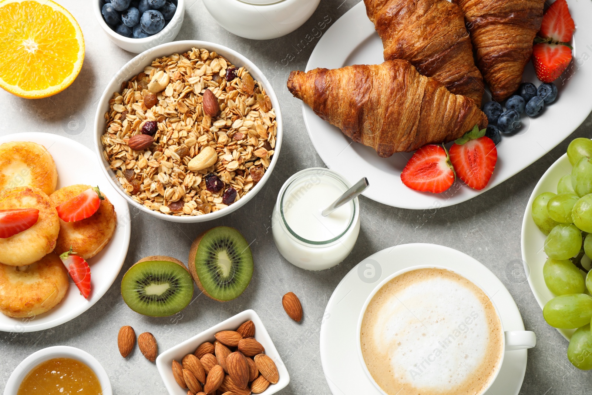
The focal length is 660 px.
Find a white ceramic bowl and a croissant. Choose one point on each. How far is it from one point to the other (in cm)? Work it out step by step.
White ceramic bowl: at (137, 69), depth ≈ 50.0 cm
Croissant: at (387, 105), depth ≈ 49.7 cm
Gap across the image ≈ 19.1 cm
Depth gap = 50.0 - 49.7 = 0.3 cm
Total distance = √(gap across the image² + depth gap²) = √(19.1² + 0.3²) = 19.1 cm
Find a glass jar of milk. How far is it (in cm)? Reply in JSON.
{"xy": [309, 222], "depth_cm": 48.4}
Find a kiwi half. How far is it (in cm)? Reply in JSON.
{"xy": [157, 287], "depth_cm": 51.5}
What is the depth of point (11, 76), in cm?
51.6
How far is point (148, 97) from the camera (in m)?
0.497
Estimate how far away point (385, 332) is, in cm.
45.8
